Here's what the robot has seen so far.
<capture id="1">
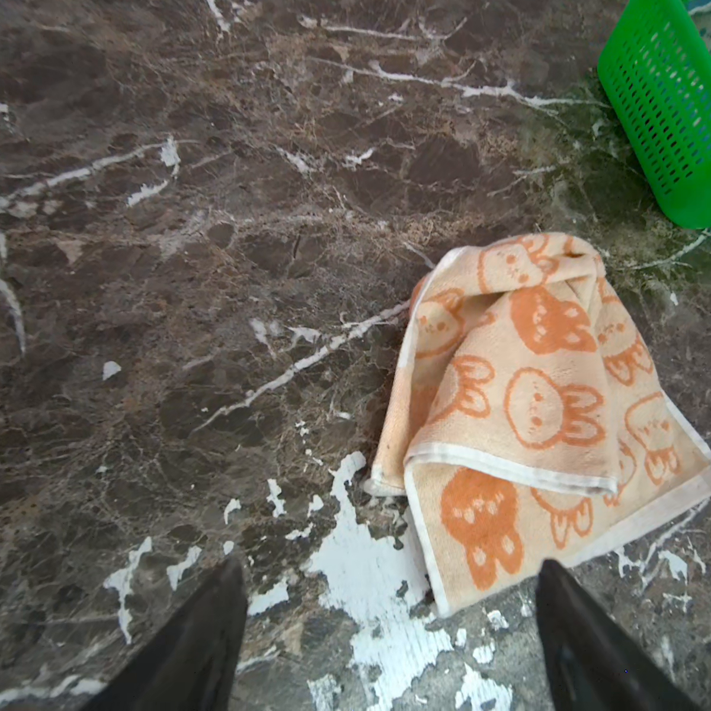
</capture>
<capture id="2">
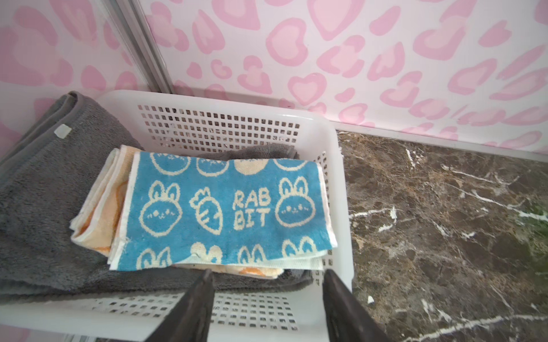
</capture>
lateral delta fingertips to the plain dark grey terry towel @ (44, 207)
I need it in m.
left 0.207 meters
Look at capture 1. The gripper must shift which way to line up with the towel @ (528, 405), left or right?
right
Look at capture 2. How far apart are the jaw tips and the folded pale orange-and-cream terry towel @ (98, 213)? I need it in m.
about 0.206 meters
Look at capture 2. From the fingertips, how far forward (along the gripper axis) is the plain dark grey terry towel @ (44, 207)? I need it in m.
about 0.087 meters
